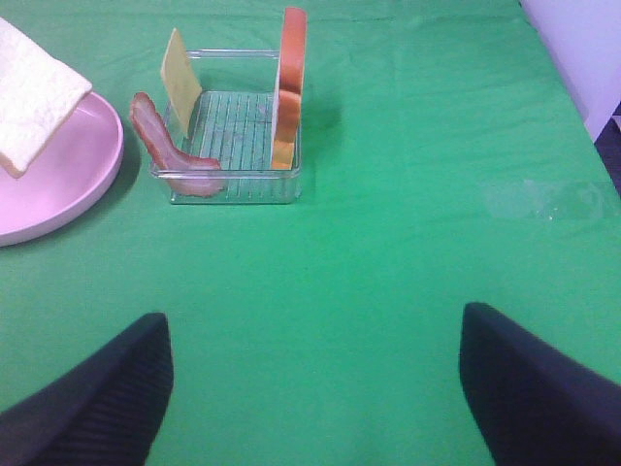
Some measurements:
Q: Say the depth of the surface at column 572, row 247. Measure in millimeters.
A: It's roughly 432 mm from the lens.
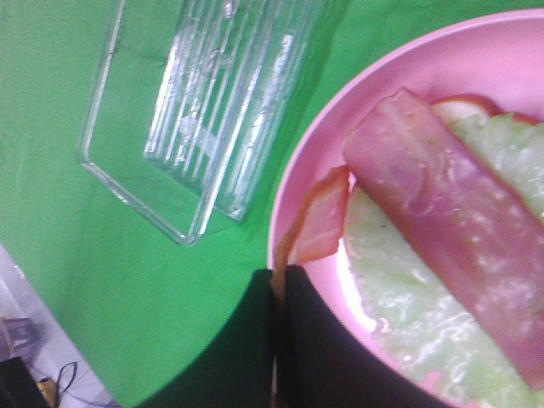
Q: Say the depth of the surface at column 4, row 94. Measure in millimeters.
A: It's roughly 492 mm from the lens.
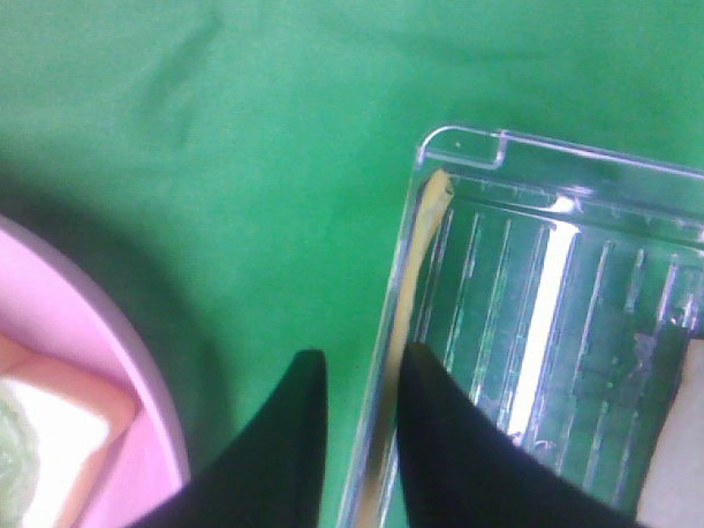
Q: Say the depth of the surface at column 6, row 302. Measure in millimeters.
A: It's roughly 188 mm from the lens.
